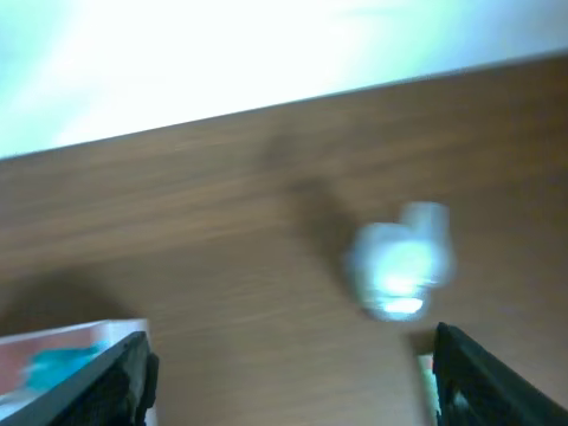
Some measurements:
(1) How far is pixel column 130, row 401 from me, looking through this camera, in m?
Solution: 0.084 m
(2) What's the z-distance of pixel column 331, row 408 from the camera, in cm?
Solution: 38.4 cm
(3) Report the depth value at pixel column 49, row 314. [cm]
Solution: 40.8 cm
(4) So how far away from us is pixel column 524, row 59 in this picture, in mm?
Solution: 478 mm
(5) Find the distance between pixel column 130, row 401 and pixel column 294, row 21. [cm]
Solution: 32.8 cm
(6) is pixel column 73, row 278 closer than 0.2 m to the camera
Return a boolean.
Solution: False
